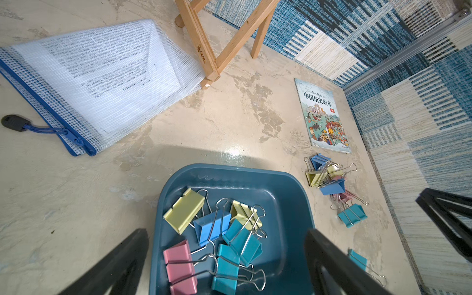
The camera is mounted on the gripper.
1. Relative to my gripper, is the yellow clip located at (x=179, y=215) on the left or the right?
The answer is left.
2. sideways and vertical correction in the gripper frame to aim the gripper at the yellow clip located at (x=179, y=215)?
Shift 6.4 cm to the left and 8.9 cm down.
